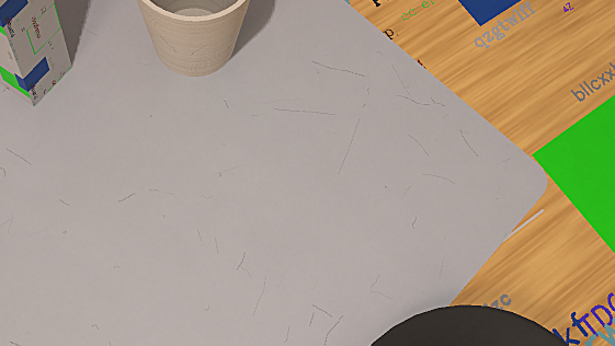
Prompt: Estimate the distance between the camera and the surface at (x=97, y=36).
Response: Estimated at 629 millimeters.

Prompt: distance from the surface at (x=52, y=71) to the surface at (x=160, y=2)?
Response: roughly 82 millimeters

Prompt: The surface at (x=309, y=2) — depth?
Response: The surface at (x=309, y=2) sits about 656 millimeters away.

